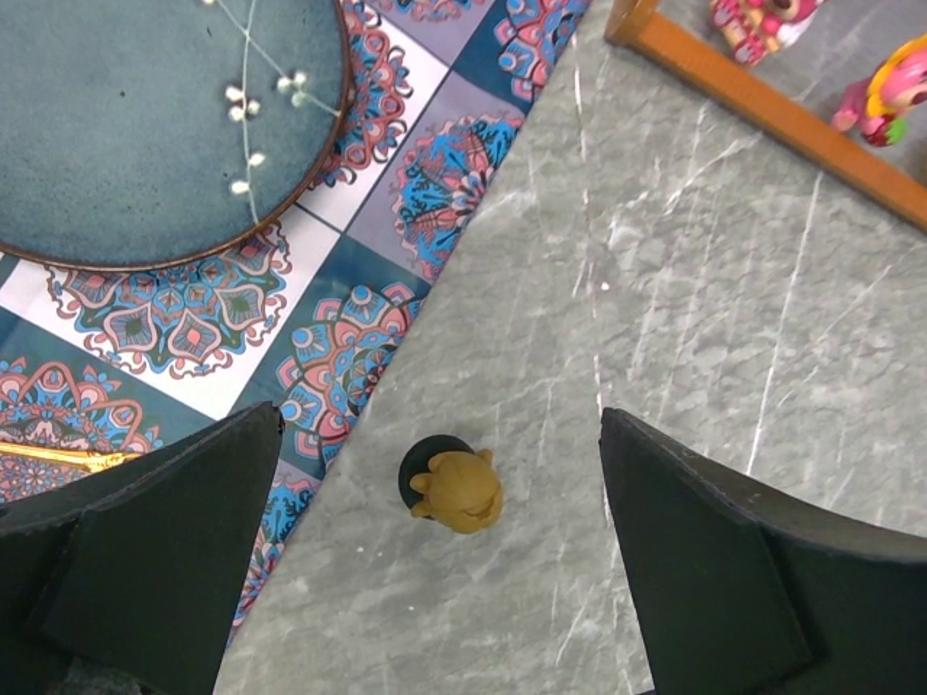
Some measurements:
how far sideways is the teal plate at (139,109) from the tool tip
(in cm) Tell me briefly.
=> Best guess: 15.0 cm left.
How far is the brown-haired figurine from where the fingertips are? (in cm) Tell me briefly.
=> Approximately 12.7 cm.
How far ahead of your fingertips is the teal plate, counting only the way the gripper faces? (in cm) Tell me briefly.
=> 17.6 cm or so.
